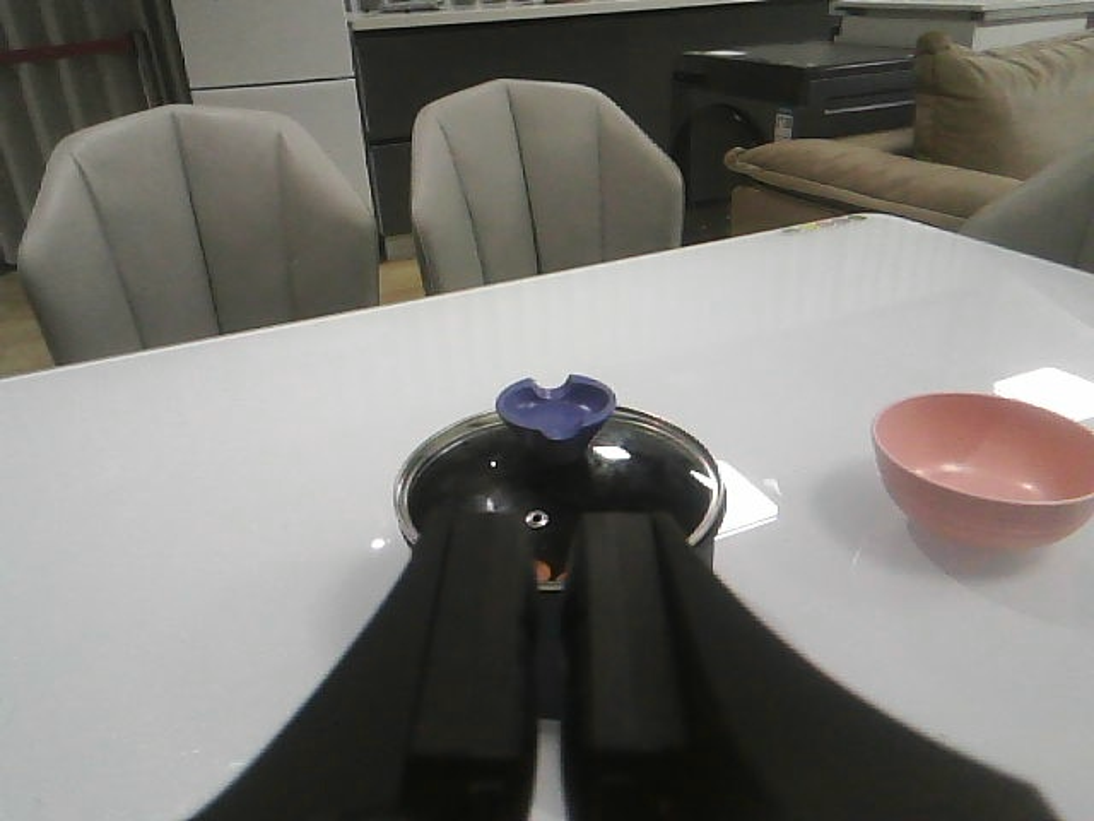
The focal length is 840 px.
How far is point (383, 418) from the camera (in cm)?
70.2
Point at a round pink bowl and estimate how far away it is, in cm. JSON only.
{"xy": [988, 471], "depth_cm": 56.0}
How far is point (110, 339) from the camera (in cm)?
120.1
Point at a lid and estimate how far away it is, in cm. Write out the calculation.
Position in the image: (640, 462)
Edges: (395, 505), (723, 492)
Size in pixels = sqrt((723 - 395)^2 + (505 - 492)^2) = 328 px
True size: about 16.8 cm
Depth = focal length * true size / size in pixels = 840 * 16.8 / 328 = 43.0 cm
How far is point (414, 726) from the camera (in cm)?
7.3
